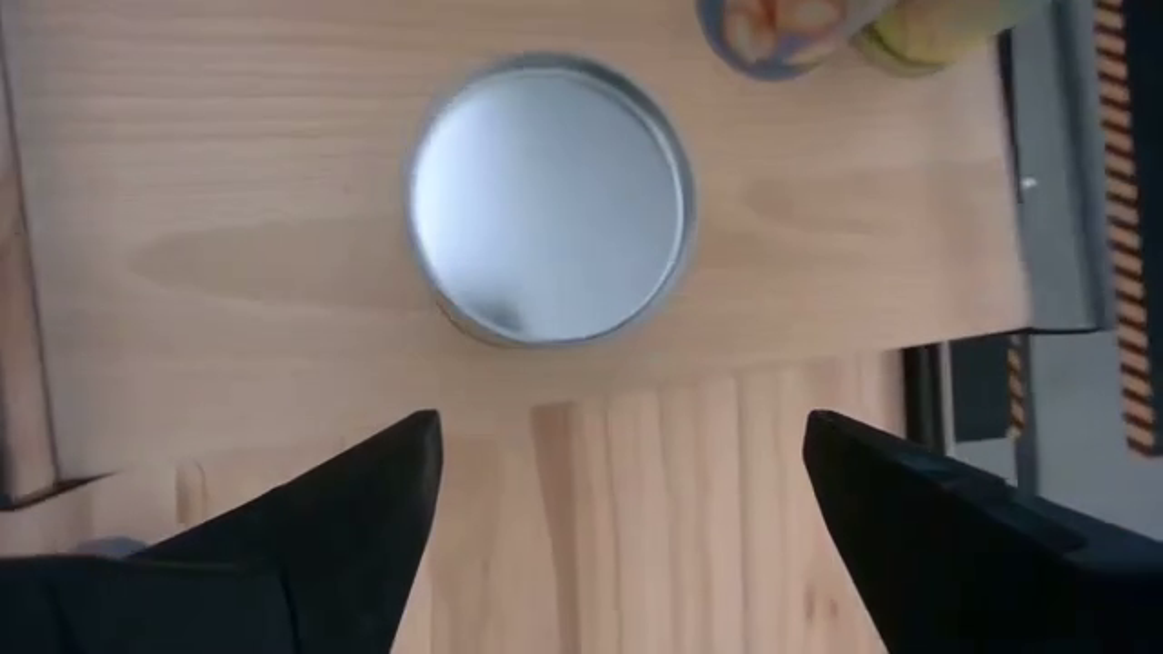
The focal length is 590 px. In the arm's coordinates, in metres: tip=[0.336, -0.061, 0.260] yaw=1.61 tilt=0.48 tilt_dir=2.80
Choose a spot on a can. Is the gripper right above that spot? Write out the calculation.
Can: at (773, 37)
Where the gripper would land: (542, 404)
Offset right in the image ≈ 0.083 m
Offset up in the image ≈ 0.140 m
Image right, in the arm's axes = (cos(yaw), sin(yaw)) = (cos(1.61), sin(1.61)) = (-0.039, 0.999)
Image up, in the arm's axes = (-sin(yaw), cos(yaw)) = (-0.999, -0.039)
Move = offset right × image right + offset up × image up = 0.083 × (-0.039, 0.999) + 0.140 × (-0.999, -0.039) = (-0.143, 0.077) m
New position = tip + move = (0.336, -0.061) + (-0.143, 0.077) = (0.193, 0.016) m
Distance to move = √((-0.143)² + 0.077²) = 0.162 m
Lined up (within 0.02 m)? 0.162 ≥ 0.02, so no
